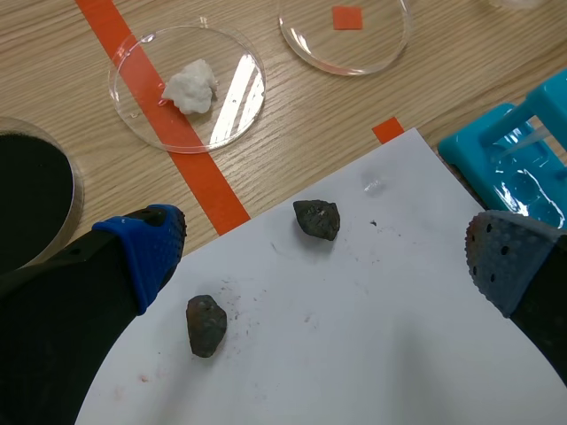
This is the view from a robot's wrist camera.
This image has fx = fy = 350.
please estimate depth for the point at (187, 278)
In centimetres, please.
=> 18.6 cm
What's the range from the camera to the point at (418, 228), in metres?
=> 0.207 m
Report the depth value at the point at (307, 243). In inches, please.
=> 7.8 in
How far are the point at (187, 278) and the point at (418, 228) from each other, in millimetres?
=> 136 mm
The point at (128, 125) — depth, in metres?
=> 0.204 m
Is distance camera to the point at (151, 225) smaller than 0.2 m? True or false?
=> True
